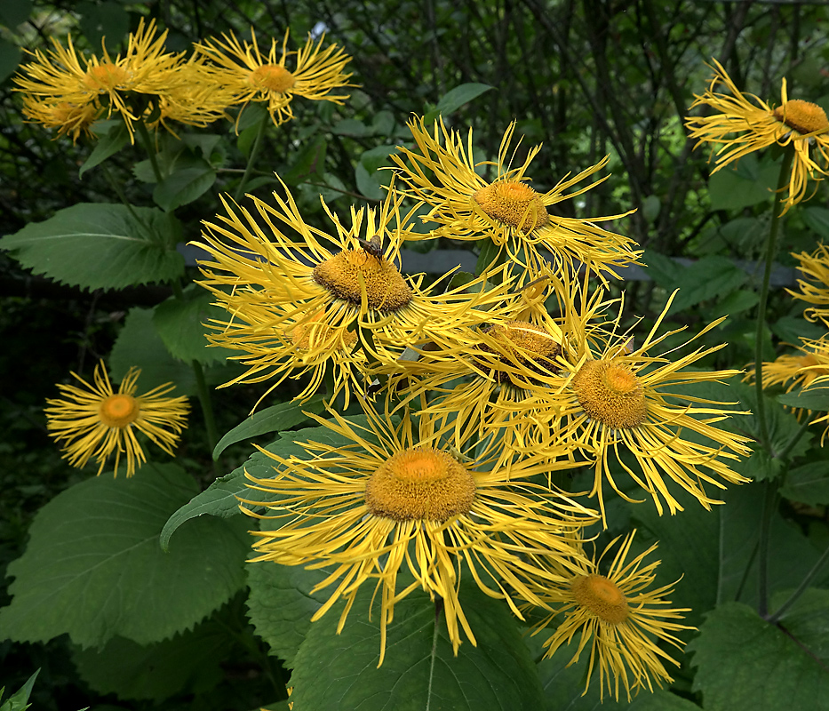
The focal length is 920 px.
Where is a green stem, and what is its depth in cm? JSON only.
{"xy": [765, 296], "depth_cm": 32.0}
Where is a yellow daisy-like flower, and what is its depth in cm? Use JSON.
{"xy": [415, 520], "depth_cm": 21.2}
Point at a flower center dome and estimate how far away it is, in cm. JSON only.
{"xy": [420, 486], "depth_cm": 21.3}
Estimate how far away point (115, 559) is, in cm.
39.0
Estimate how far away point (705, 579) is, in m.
0.410
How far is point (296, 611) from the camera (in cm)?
28.8
